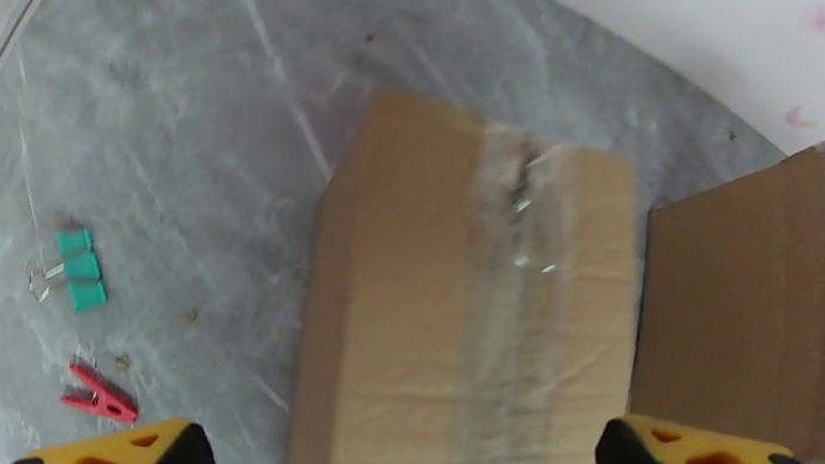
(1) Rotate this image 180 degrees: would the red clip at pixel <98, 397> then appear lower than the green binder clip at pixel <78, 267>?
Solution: no
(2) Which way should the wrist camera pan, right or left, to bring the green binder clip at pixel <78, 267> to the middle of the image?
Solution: left
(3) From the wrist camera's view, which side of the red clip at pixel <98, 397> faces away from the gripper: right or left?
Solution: left
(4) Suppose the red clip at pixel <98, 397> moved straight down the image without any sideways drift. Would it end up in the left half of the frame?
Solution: yes
